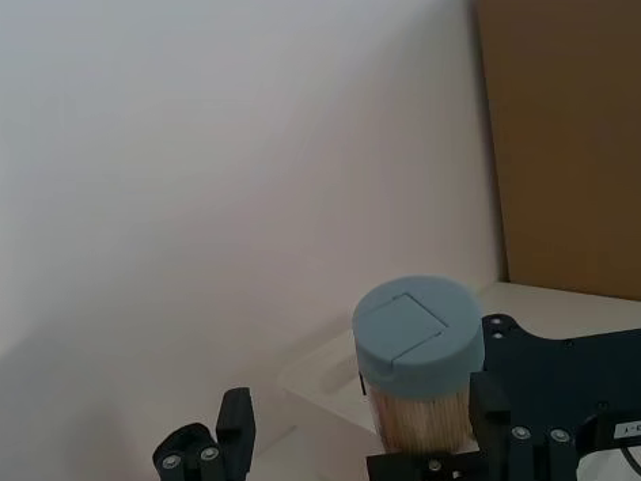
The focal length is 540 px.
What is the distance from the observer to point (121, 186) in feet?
1.674

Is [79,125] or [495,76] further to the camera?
[495,76]

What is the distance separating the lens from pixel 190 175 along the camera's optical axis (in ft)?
1.822

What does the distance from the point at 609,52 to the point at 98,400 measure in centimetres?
75.9

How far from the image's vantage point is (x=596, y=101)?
0.744 metres

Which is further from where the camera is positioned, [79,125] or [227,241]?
[227,241]

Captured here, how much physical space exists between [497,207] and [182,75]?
0.618 metres

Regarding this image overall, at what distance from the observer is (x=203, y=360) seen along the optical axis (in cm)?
57.9

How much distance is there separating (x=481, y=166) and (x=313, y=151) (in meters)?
0.374

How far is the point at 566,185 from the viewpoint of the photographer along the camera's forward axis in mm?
811

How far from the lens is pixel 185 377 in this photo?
567mm

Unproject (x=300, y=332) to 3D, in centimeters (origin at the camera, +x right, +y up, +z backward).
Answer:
(-2.4, -11.2, -66.5)

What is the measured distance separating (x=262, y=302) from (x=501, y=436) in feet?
1.603

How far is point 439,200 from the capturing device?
0.831 meters

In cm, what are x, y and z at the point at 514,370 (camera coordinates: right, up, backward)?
(8.5, -5.7, -23.4)

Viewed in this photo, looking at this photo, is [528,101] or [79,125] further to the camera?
[528,101]

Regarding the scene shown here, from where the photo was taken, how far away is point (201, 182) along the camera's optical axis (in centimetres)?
56.4

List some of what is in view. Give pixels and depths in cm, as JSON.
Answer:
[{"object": "brown board", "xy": [636, 108], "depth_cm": 70.9}]
